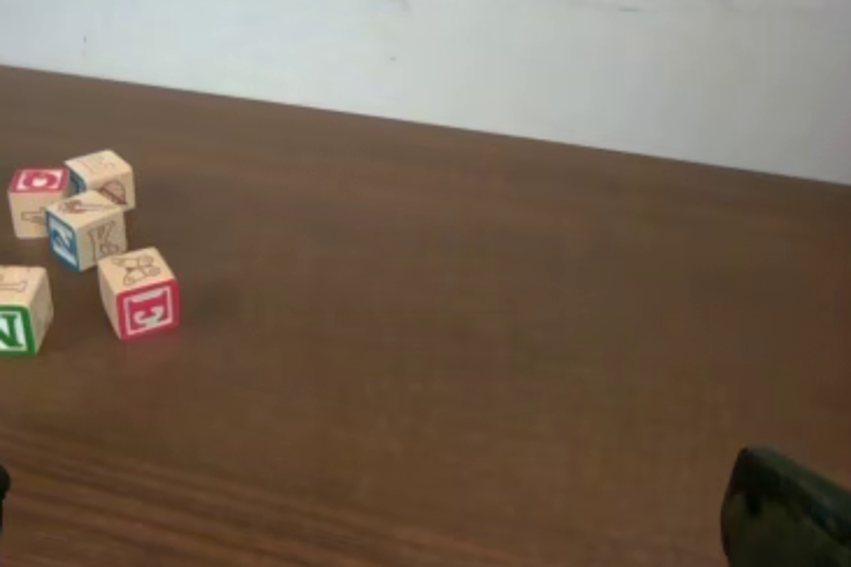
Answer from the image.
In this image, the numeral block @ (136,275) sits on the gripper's left.
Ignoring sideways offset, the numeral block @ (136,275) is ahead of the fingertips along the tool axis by 0.244 m.
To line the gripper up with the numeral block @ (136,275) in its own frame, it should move 0.109 m to the left and 0.111 m down.
